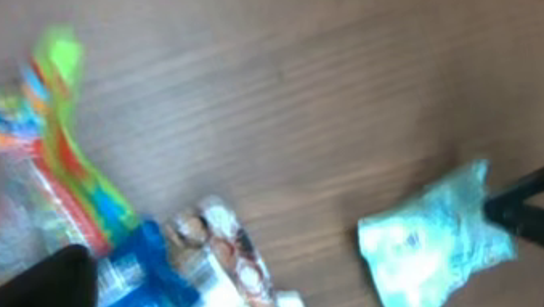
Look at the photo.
The teal packet seen at (x=429, y=241), relative to the gripper: left side or right side? Reply in plain English. Answer: Confirmed: right.
The teal packet seen at (x=429, y=241): how far in front of the fingers, along the direction the hand points? Reply in plain English. Answer: Roughly 21.9 centimetres ahead of the tips.
